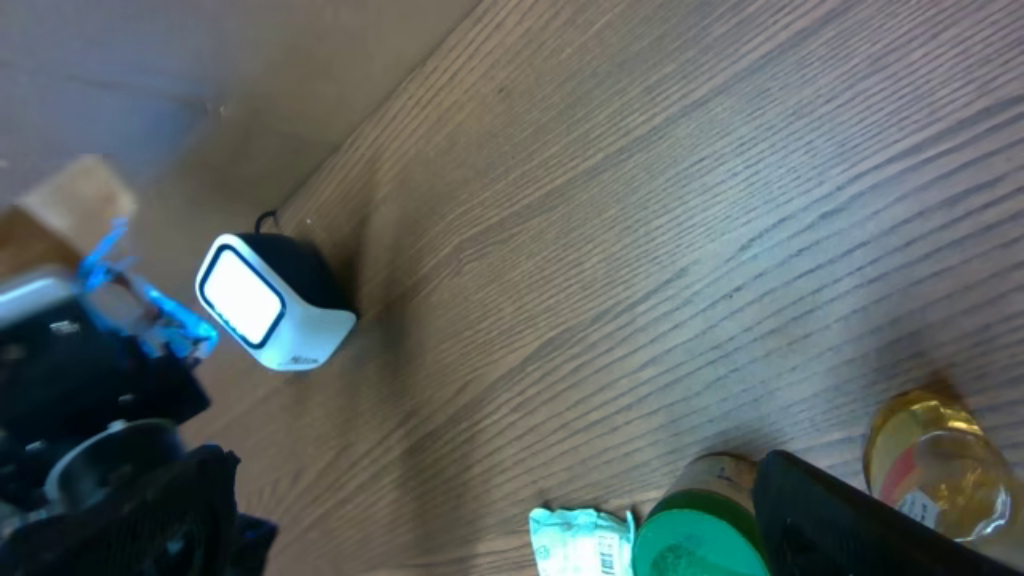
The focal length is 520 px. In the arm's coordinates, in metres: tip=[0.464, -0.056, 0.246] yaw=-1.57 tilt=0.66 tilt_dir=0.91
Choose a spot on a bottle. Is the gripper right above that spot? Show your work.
Bottle: pixel (940, 477)
Spot straight below the gripper: (731, 331)
Error right in the picture ≈ 0.088 m
Error up in the picture ≈ -0.042 m
Picture right, in the arm's axes = (cos(yaw), sin(yaw)) = (cos(-1.57), sin(-1.57)) = (0.001, -1.000)
Picture up, in the arm's axes = (-sin(yaw), cos(yaw)) = (1.000, 0.001)
Move = error right × picture right + error up × picture up = 0.088 × (0.001, -1.000) + (-0.042) × (1.000, 0.001) = (-0.042, -0.088) m
Goal = tip + move = (0.464, -0.056) + (-0.042, -0.088) = (0.422, -0.144) m
Length of the move = √((-0.042)² + (-0.088)²) = 0.098 m
Lined up (within 0.02 m)? 0.098 ≥ 0.02, so no
